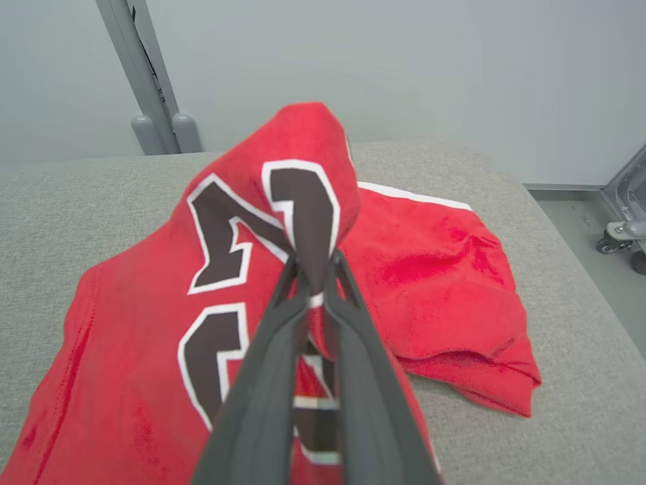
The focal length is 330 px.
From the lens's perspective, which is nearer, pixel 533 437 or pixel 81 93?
pixel 533 437

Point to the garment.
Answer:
(266, 256)

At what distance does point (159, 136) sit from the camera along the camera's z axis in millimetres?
592

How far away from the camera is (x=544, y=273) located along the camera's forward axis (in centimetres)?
25.5

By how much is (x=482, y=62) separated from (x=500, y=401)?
583mm

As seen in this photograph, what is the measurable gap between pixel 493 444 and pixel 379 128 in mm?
570

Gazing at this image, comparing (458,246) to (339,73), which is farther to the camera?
(339,73)

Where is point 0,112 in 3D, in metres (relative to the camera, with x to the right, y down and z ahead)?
(-0.536, -0.216, 0.515)

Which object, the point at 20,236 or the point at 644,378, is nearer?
the point at 644,378

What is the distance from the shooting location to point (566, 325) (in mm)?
227

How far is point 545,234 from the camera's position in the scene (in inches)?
11.19

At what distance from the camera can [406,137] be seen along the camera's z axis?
2.182 feet

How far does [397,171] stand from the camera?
32.5cm

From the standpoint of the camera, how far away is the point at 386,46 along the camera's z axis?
0.524m

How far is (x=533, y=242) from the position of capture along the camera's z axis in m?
0.276

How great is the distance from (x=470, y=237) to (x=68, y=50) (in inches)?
23.67

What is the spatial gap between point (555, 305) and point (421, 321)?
137mm

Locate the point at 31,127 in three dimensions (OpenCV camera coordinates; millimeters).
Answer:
(-504, -198, 542)
